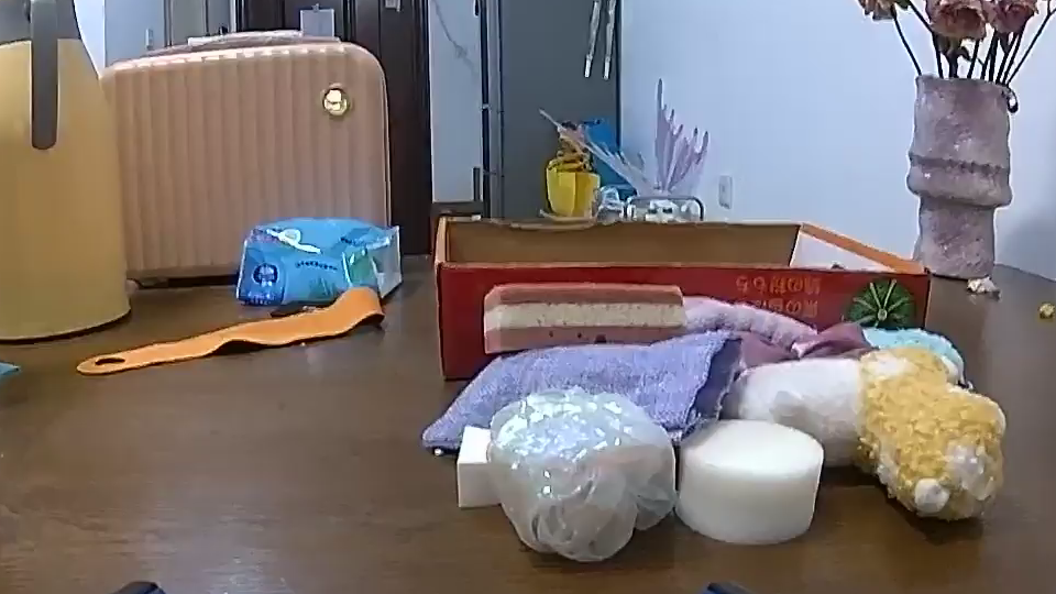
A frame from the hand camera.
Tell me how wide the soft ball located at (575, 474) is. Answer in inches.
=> 2.6 in
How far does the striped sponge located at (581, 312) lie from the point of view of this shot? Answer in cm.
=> 40.2 cm
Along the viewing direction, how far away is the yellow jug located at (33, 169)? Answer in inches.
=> 22.4 in
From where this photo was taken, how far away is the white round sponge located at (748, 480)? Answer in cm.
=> 28.9 cm
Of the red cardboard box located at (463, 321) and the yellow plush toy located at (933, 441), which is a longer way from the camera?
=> the red cardboard box
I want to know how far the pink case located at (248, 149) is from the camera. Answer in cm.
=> 75.8 cm
